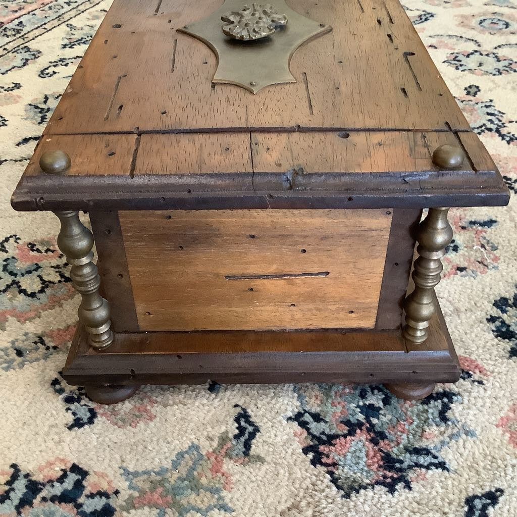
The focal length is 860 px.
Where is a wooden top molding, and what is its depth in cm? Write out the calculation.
Pixel: (261, 170)
Endpoints: (22, 177), (496, 170)
Apparent size = √((496 - 22)² + (177 - 170)²) = 474 px
Real size ≈ 23.0 cm
Depth = focal length × real size / apparent size = 860 × 23.0 / 474 = 41.7 cm
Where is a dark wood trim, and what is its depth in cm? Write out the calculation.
Pixel: (250, 198)
Endpoints: (14, 194), (507, 194)
Apparent size = 507 - 14 = 493 px
Real size ≈ 23.8 cm
Depth = focal length × real size / apparent size = 860 × 23.8 / 493 = 41.5 cm
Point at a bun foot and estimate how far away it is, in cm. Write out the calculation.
Pixel: (110, 393)
Endpoints: (86, 394), (136, 392)
Apparent size = √((136 - 86)² + (394 - 392)²) = 50 px
Real size ≈ 2.9 cm
Depth = focal length × real size / apparent size = 860 × 2.9 / 50 = 49.9 cm
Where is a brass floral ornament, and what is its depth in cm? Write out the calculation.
Pixel: (253, 22)
Endpoints: (222, 26), (287, 17)
Apparent size = √((287 - 222)² + (26 - 17)²) = 66 px
Real size ≈ 4.0 cm
Depth = focal length × real size / apparent size = 860 × 4.0 / 66 = 52.1 cm
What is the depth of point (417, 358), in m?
0.483
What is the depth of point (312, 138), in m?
0.438
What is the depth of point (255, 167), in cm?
42.1
